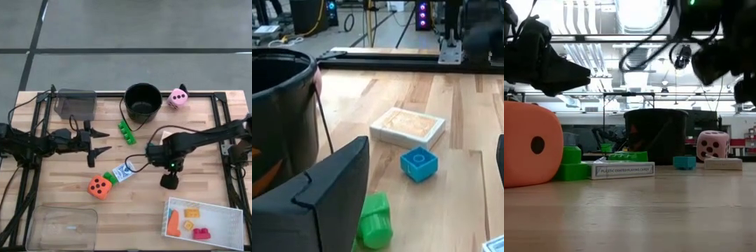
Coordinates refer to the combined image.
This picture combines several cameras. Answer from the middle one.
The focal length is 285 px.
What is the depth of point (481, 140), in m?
0.402
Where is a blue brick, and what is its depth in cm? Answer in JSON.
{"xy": [418, 162], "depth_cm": 33.0}
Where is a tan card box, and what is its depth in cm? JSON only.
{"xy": [407, 126], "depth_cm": 40.5}
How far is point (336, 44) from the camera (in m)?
3.948
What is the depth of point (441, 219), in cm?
28.3
